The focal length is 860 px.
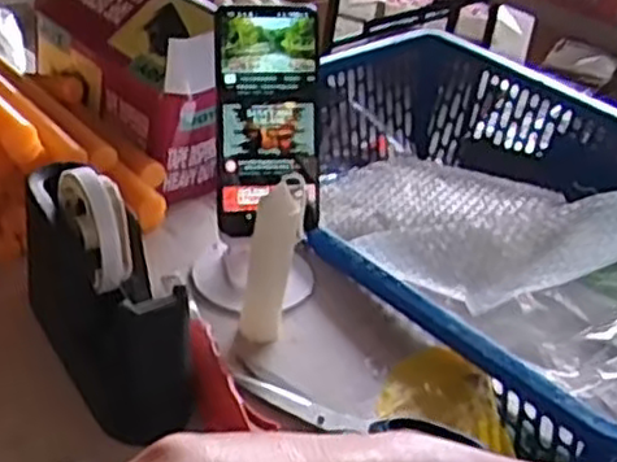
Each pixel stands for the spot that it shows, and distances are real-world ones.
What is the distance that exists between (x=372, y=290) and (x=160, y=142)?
217mm

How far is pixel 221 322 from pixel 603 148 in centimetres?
52.1

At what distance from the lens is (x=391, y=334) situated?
65.1 cm

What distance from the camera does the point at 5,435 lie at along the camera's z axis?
0.526 meters

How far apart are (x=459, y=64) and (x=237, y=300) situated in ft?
1.787

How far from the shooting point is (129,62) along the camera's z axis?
743 millimetres

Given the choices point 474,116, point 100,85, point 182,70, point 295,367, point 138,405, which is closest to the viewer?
point 138,405

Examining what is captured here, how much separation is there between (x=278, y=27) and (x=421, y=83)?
52.2 cm

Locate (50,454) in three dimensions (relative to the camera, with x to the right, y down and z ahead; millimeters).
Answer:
(-155, 134, 510)

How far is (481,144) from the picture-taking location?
3.532 ft

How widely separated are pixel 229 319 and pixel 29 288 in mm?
151

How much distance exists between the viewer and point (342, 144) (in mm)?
1073

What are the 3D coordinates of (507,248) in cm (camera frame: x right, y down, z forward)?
(17.9, 1.5, 78.6)

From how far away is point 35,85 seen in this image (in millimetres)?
751

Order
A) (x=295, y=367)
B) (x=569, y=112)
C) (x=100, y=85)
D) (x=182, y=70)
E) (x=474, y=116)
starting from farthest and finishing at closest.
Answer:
(x=474, y=116)
(x=569, y=112)
(x=100, y=85)
(x=182, y=70)
(x=295, y=367)

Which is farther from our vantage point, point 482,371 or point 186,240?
point 186,240

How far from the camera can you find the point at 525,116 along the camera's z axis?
3.350 feet

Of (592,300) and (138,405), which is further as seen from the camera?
(592,300)

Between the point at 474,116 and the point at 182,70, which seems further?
the point at 474,116

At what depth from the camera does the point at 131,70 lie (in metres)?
0.740

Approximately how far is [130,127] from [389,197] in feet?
0.929

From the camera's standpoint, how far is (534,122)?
39.99 inches

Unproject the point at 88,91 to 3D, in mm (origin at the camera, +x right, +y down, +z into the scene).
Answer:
(-204, -130, 786)
